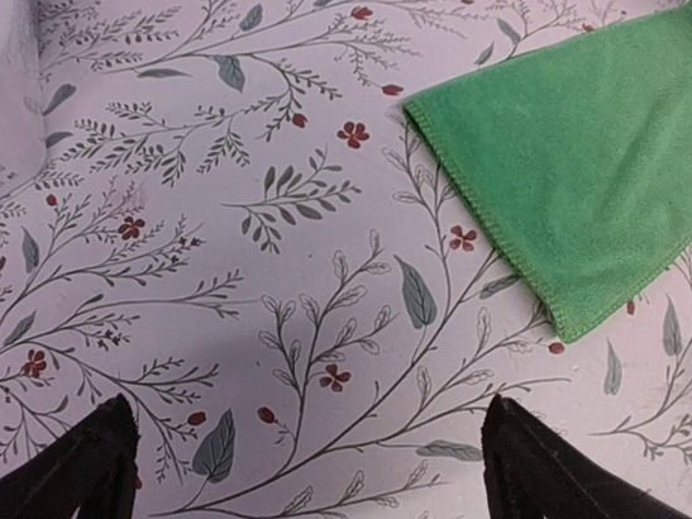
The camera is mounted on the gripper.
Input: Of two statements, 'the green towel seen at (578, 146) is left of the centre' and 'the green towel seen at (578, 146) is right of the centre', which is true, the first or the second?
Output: the second
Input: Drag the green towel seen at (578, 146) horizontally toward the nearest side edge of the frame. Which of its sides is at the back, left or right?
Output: left
